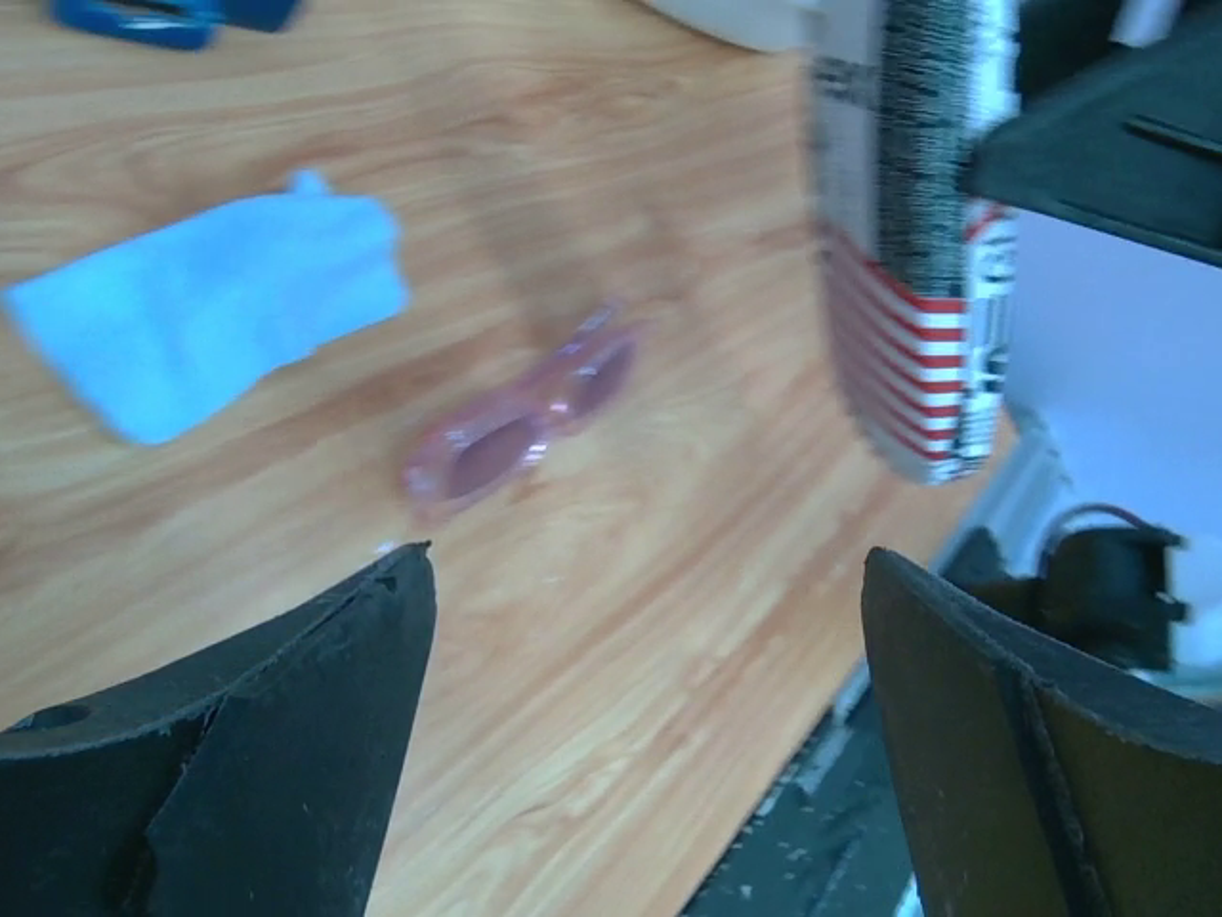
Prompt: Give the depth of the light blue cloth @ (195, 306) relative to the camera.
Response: about 28.3 centimetres

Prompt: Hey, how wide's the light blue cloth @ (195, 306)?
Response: about 6.2 centimetres

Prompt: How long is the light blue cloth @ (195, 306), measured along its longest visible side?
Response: about 13.3 centimetres

